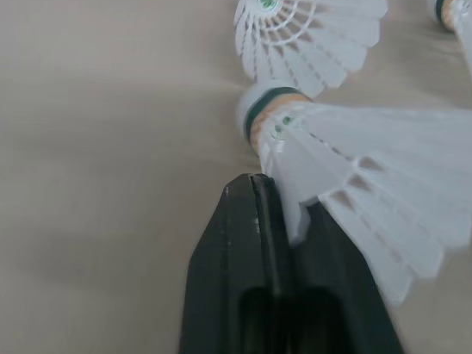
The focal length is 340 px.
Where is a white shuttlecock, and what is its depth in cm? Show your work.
Pixel: (313, 5)
Edge pixels: (235, 21), (379, 21)
Size in the image = 379 - 235 = 144 px
Real size: about 7.0 cm
Distance = focal length * real size / size in the image = 340 * 7.0 / 144 = 16.5 cm
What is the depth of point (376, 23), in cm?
15.2
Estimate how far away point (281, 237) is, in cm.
6.6
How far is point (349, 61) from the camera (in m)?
0.154
